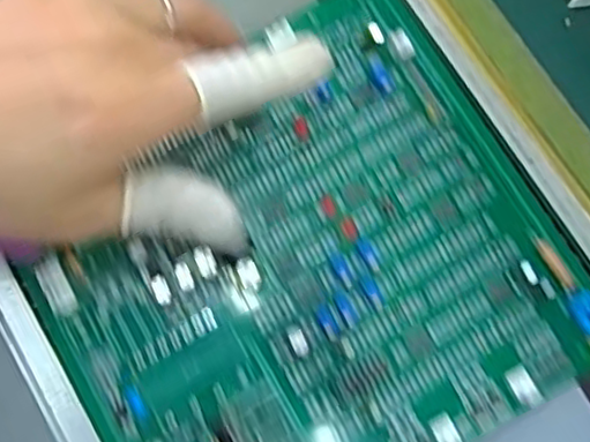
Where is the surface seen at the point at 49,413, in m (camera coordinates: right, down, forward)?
(-0.089, 0.069, 0.275)

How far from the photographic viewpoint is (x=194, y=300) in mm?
291

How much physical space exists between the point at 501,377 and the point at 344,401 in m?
0.059

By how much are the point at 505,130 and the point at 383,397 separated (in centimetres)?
11.4

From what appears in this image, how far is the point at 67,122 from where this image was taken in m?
0.204

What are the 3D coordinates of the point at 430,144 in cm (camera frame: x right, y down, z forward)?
(5.4, -3.1, 30.5)

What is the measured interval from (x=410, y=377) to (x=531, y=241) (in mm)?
71

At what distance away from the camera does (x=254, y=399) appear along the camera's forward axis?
0.286 meters

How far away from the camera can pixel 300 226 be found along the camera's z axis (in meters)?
0.298

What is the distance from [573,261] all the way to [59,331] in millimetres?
200

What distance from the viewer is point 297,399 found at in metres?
0.286

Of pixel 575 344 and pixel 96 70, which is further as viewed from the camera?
pixel 575 344

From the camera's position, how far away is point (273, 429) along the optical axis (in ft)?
0.933

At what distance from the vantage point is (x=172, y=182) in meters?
0.230

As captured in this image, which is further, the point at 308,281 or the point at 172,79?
the point at 308,281

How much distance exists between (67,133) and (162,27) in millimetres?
54

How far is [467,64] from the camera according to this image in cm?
30.5

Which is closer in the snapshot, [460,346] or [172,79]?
[172,79]

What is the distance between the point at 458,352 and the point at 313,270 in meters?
0.062

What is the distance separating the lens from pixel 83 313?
0.286 meters

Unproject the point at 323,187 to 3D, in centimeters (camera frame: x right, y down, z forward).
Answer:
(1.1, -1.4, 30.0)
